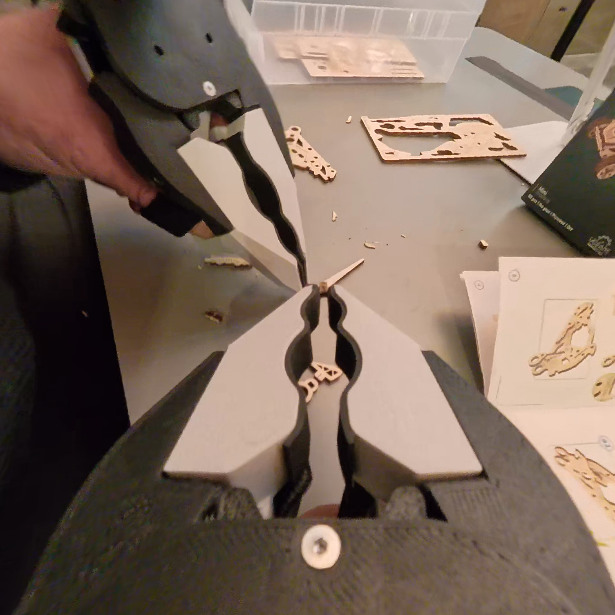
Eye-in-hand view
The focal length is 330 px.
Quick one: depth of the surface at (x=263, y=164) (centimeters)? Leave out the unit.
18.4

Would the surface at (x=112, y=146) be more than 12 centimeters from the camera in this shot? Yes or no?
Yes.

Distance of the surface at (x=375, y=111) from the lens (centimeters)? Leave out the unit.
40.5

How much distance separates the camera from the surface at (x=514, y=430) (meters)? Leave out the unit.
0.069

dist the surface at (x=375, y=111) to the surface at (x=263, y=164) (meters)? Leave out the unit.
0.293

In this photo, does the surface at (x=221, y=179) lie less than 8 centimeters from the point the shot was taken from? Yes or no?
No.

